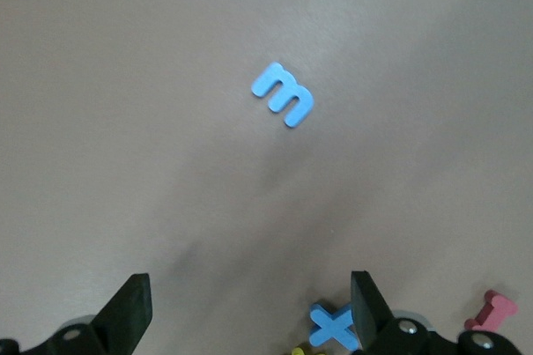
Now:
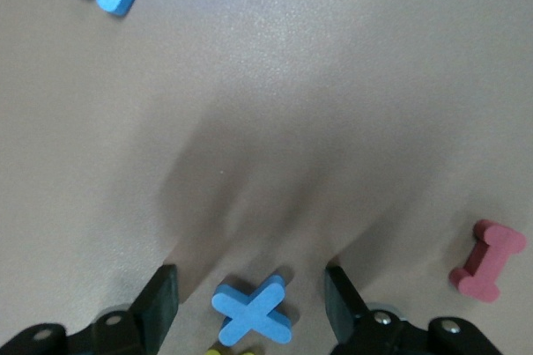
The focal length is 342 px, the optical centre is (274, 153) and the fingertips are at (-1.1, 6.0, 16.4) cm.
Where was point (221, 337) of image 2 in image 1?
[311, 339]
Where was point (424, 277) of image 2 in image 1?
[448, 321]
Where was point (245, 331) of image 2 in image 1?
[328, 338]
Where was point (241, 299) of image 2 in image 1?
[329, 315]
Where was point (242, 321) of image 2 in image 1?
[327, 330]
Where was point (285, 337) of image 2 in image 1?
[353, 346]
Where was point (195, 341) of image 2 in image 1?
[289, 339]
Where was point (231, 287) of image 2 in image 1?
[321, 307]
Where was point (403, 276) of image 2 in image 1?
[433, 318]
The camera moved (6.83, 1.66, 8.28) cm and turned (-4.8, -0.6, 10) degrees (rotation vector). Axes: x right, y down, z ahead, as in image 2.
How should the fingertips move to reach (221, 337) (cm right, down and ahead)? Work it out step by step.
Same point in image 1: (311, 339)
Lens distortion: small
Without the rotation = (311, 339) rotated by (4.8, 0.6, -10) degrees = (341, 295)
Disparity in x = 341 - 221 = 120 px
Pixels from centre = 341 - 274 = 67 px
Depth = (focal length × move right - pixels from centre × move ahead) / disparity = (342 × 6.83 - 67 × 8.28) / 120 = (2335.86 - 554.76) / 120 = 1781.1 / 120 = 14.8 cm
Right of the camera = (x - centre x) × depth / focal length = (221 - 274) × 14.8 / 342 = -2.3 cm
Down from the camera = (y - centre y) × depth / focal length = (337 - 153) × 14.8 / 342 = 8.0 cm
Offset = (right, down, depth) - fingertips = (-2.3, 8.0, 14.8) - (-1.1, 6.0, 16.4) = (-1.2, 2.0, -1.6) cm
Would closing now pinch that exact spot? no
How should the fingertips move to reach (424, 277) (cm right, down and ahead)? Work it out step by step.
Same point in image 1: (448, 321)
Lens distortion: too large to triangulate
Depth ≈ 14.5 cm
Right of the camera = (x - centre x) × depth / focal length = (424 - 274) × 14.5 / 342 = 6.4 cm
Down from the camera = (y - centre y) × depth / focal length = (277 - 153) × 14.5 / 342 = 5.3 cm
Offset = (right, down, depth) - fingertips = (6.4, 5.3, 14.5) - (-1.1, 6.0, 16.4) = (7.5, -0.7, -1.9) cm
Would closing now pinch that exact spot? no
